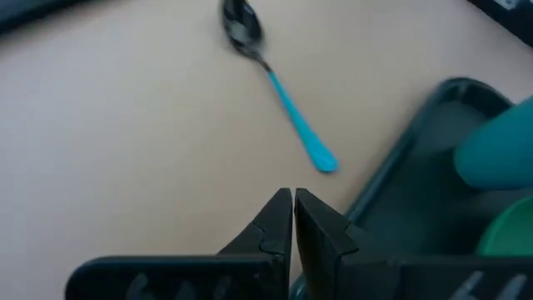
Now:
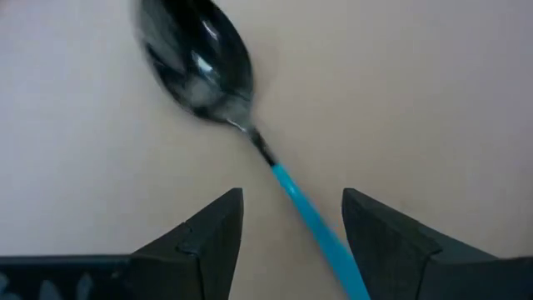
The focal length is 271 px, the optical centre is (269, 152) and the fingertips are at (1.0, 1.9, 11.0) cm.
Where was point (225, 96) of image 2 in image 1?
[253, 40]
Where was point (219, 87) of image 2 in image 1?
[248, 35]
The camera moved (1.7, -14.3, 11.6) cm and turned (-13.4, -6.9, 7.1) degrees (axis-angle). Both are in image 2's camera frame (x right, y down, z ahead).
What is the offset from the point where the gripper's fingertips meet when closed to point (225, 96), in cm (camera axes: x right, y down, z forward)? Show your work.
Match in image 1: (253, 40)
Lens distortion: small
Corrected for the turn = (253, 40) rotated by (13.4, 6.9, -7.1) degrees = (266, -42)
Parallax in y = -42 − 96 = -138 px
Pixels from centre = -42 − 152 = -194 px
Depth = (focal length × move down − pixels from centre × move ahead) / parallax = (271 × (-14.3) − (-194) × 11.6) / (-138) = (-3875.3 − (-2250.4)) / (-138) = -1624.9 / (-138) = 11.8 cm
Right of the camera = (x − centre x) × depth / focal length = (225 − 269) × 11.8 / 271 = -1.9 cm
Down from the camera = (y − centre y) × depth / focal length = (96 − 152) × 11.8 / 271 = -2.4 cm
From the fingertips = (right, down, depth) − fingertips = (-1.9, -2.4, 11.8) − (1.0, 1.9, 11.0) = (-2.9, -4.3, 0.8) cm
Between the fingers? no
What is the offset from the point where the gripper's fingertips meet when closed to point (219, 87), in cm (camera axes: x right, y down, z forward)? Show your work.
Match in image 1: (248, 35)
Lens distortion: small
Corrected for the turn = (248, 35) rotated by (13.4, 6.9, -7.1) degrees = (260, -47)
Parallax in y = -47 − 87 = -134 px
Pixels from centre = -47 − 152 = -199 px
Depth = (focal length × move down − pixels from centre × move ahead) / parallax = (271 × (-14.3) − (-199) × 11.6) / (-134) = (-3875.3 − (-2308.4)) / (-134) = -1566.9 / (-134) = 11.7 cm
Right of the camera = (x − centre x) × depth / focal length = (219 − 269) × 11.7 / 271 = -2.2 cm
Down from the camera = (y − centre y) × depth / focal length = (87 − 152) × 11.7 / 271 = -2.8 cm
From the fingertips = (right, down, depth) − fingertips = (-2.2, -2.8, 11.7) − (1.0, 1.9, 11.0) = (-3.2, -4.7, 0.7) cm
Between the fingers? no
